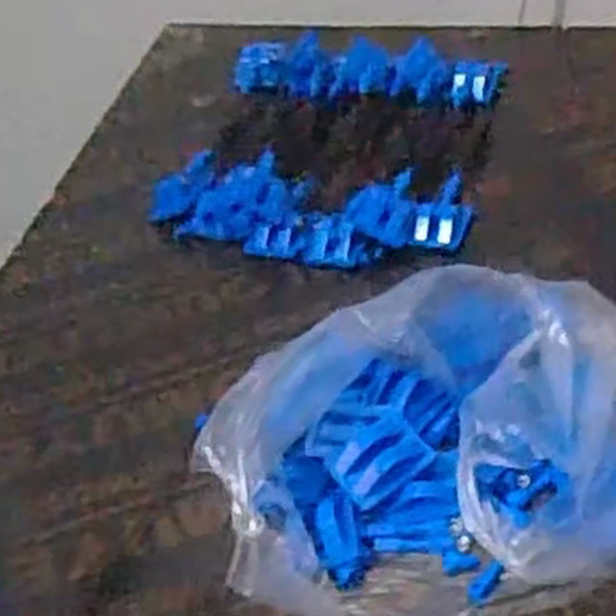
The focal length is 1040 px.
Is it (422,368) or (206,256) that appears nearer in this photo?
(422,368)

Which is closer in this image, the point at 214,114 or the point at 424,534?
the point at 424,534

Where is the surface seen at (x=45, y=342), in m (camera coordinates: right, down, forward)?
(-0.155, 0.022, 0.642)

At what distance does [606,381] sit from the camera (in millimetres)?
501

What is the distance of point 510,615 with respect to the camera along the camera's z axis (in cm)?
43.0

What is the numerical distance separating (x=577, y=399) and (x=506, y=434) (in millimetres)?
49

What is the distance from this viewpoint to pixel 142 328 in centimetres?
63.9

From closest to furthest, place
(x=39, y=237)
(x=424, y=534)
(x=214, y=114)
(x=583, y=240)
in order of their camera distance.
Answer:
1. (x=424, y=534)
2. (x=583, y=240)
3. (x=39, y=237)
4. (x=214, y=114)

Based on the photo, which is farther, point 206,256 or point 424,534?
point 206,256

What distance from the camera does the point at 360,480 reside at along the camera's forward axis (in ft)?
1.562

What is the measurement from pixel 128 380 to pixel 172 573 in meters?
0.152

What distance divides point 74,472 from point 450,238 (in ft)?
0.905

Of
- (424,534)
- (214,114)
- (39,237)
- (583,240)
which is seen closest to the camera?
(424,534)

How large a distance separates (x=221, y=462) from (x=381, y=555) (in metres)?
0.094

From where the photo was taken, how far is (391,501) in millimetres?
476

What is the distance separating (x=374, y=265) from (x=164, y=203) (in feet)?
0.501

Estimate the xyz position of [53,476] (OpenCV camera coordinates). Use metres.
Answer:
(-0.130, 0.087, 0.544)

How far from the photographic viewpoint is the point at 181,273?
0.677m

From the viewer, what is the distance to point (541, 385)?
48.5cm

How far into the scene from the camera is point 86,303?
2.197 ft

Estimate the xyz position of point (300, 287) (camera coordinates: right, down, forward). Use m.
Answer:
(-0.004, -0.012, 0.651)

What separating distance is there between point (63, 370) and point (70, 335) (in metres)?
0.034

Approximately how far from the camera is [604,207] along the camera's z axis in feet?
2.190
